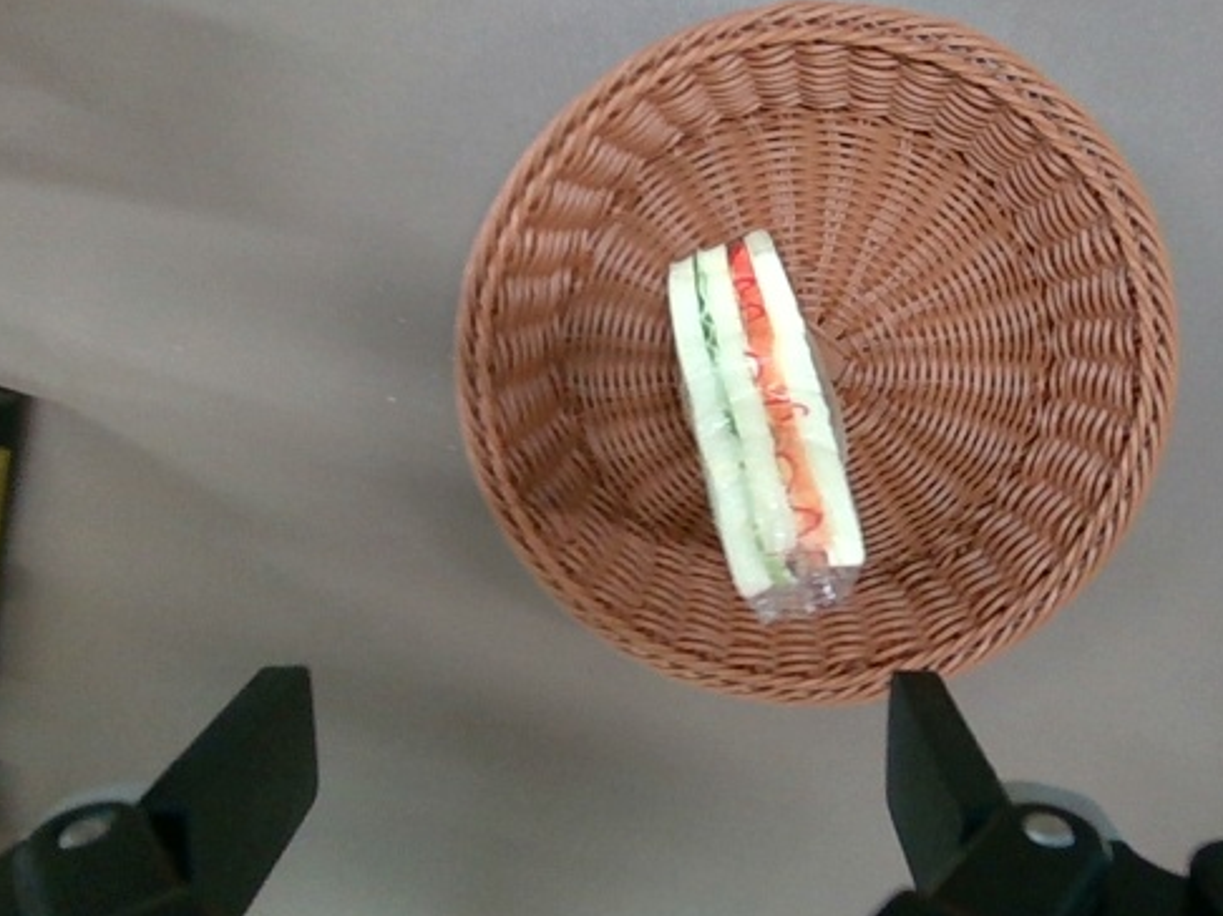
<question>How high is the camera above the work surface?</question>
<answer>It's 44.7 cm up.</answer>
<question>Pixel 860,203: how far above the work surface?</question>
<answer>It's 1.6 cm up.</answer>
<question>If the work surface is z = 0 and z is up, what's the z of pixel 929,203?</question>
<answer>Its height is 1.6 cm.</answer>
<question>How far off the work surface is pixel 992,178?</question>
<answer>It's 1.6 cm up.</answer>
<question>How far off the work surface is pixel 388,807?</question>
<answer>Its height is 0.0 cm.</answer>
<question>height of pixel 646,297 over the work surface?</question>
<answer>It's 1.6 cm up.</answer>
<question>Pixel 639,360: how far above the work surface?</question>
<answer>It's 1.5 cm up.</answer>
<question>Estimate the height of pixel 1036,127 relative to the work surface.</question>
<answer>It's 5.9 cm up.</answer>
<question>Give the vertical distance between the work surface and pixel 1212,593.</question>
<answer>It's 0.0 cm up.</answer>
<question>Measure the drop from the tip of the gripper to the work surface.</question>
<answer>I'd estimate 29.8 cm.</answer>
